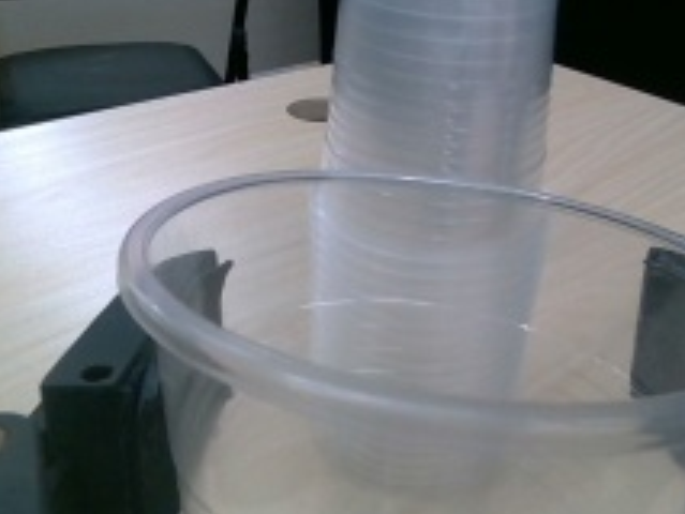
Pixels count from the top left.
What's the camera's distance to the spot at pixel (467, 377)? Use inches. Approximately 5.7 in.
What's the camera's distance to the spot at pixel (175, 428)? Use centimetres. Approximately 7.4 cm.
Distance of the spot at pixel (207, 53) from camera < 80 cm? No.
